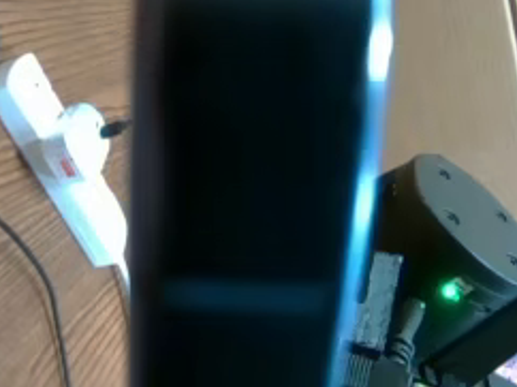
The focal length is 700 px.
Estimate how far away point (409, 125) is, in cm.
85.3
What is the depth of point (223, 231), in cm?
4.7
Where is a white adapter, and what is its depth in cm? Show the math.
Pixel: (63, 146)
Edge pixels: (39, 178), (102, 137)
Apparent size = √((102 - 39)² + (178 - 137)²) = 75 px
Physical size ≈ 6.3 cm
Depth = focal length × physical size / apparent size = 700 × 6.3 / 75 = 58.8 cm
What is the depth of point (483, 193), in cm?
24.7
